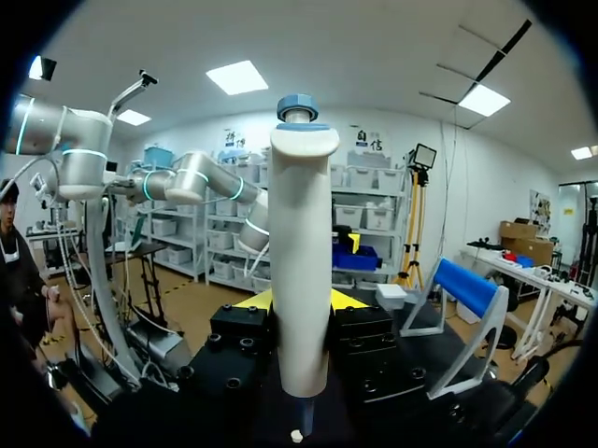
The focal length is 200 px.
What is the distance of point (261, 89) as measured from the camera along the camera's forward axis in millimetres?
2116

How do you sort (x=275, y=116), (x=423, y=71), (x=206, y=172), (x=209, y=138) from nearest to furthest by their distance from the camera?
1. (x=206, y=172)
2. (x=423, y=71)
3. (x=275, y=116)
4. (x=209, y=138)

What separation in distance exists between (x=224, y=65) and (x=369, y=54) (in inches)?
59.07

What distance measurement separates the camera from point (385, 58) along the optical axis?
51.05 inches

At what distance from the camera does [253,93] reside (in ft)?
7.32

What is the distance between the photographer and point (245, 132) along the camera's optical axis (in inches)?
108.70

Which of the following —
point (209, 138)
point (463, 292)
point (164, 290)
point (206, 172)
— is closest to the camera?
point (463, 292)

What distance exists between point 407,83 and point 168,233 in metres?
3.98

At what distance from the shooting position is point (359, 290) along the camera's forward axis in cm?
88.7

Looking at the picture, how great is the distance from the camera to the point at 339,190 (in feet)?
6.59

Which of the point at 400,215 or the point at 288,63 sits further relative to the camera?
the point at 400,215

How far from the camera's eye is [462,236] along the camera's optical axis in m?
2.21

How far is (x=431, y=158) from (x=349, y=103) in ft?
4.57

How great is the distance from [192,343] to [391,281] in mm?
2242

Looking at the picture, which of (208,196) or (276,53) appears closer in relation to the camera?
(276,53)

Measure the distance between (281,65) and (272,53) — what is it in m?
0.23

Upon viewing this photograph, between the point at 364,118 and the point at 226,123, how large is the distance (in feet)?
7.13

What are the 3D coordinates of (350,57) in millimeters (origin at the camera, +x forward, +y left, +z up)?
(1397, -462, 1560)

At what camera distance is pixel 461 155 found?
7.130 ft

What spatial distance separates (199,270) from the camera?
2.48 meters

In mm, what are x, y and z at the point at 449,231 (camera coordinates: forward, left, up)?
(2256, -2106, -184)

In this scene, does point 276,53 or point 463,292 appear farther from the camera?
point 276,53

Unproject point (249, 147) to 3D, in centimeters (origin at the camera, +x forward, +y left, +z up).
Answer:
(275.2, 81.1, 105.5)
